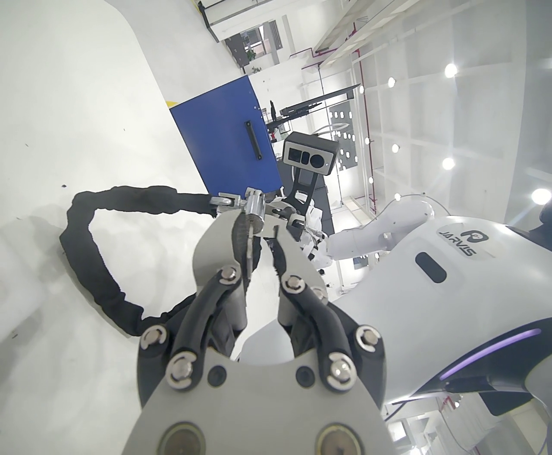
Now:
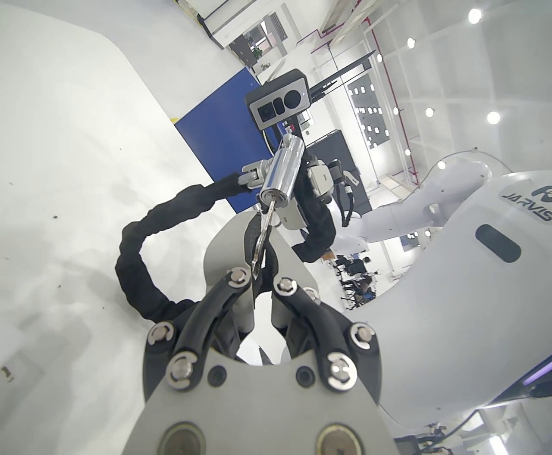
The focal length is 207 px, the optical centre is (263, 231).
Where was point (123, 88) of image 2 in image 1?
[130, 69]
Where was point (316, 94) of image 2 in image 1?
[301, 110]
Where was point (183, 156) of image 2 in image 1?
[176, 147]
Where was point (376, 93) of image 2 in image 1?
[353, 121]
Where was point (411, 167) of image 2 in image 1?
[371, 194]
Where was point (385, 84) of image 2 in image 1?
[362, 115]
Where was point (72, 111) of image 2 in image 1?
[84, 84]
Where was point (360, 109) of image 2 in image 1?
[337, 132]
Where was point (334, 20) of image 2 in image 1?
[328, 43]
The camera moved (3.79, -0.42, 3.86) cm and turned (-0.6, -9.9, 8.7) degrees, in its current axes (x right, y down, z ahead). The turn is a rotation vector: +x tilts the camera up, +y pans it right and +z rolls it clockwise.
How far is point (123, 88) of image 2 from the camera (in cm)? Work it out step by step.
In image 1: (130, 69)
Lens distortion: too large to triangulate
Depth ≈ 39.7 cm
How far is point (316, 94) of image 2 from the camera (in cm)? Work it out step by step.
In image 1: (301, 110)
Lens distortion: small
Corrected for the turn = (301, 110) rotated by (0.6, 9.9, -8.7) degrees = (320, 95)
Disparity in x = 320 - 316 = 4 px, too small to triangulate
Depth ≈ 224.3 cm
